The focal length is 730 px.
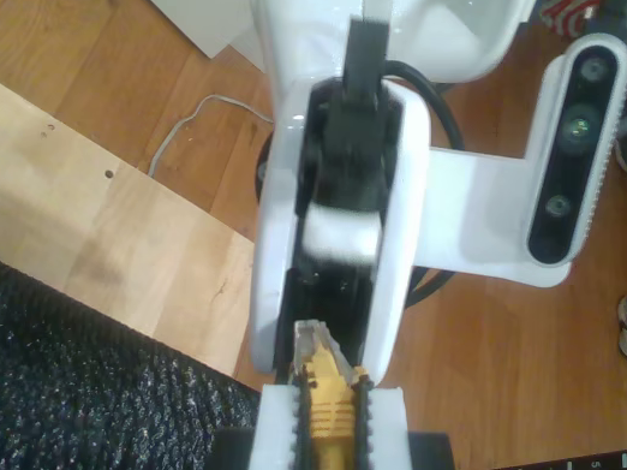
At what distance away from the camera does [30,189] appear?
63.9 centimetres

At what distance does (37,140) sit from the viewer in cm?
66.1

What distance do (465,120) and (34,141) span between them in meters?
2.27

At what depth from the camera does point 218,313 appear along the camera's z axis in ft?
2.38

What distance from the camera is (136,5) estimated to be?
1930 mm

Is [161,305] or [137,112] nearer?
[161,305]

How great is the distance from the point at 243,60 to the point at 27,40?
2.066ft

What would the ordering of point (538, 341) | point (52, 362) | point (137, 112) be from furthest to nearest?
point (538, 341), point (137, 112), point (52, 362)

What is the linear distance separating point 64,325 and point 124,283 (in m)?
0.16

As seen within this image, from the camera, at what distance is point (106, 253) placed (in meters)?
0.67

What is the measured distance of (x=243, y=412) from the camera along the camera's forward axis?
0.58 meters

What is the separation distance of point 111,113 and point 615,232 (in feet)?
7.81

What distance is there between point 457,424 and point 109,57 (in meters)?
1.40

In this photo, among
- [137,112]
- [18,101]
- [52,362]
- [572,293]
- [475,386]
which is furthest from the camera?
[572,293]

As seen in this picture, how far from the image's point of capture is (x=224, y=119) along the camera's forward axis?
2.02 m

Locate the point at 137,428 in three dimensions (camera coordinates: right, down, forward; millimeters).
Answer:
(-124, 136, 521)

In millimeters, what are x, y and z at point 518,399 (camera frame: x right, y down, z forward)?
(674, 542, 2390)

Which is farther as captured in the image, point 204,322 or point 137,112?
point 137,112

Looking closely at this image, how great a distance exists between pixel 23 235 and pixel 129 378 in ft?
0.58

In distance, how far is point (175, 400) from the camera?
0.55 metres

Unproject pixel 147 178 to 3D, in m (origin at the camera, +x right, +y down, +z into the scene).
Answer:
(-0.161, -0.055, 0.719)

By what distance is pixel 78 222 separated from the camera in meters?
0.66

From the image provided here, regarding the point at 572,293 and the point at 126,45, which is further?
the point at 572,293
